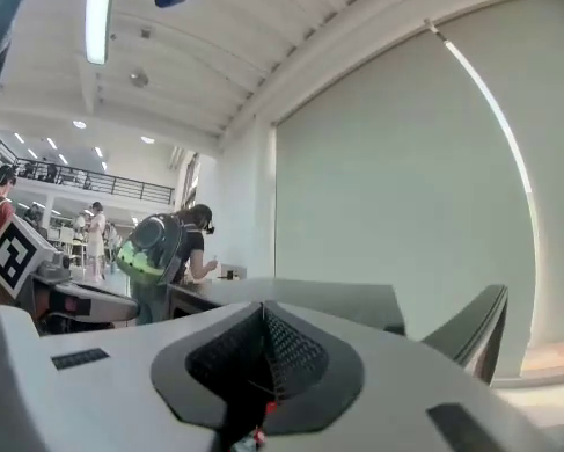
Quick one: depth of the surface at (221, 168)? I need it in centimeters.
246.1 centimeters
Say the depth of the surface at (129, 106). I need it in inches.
62.2 inches
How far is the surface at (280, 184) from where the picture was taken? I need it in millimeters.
1735 millimeters
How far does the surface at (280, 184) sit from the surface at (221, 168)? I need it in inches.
48.9 inches
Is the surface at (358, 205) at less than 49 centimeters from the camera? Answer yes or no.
no
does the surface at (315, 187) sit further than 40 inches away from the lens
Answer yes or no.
yes
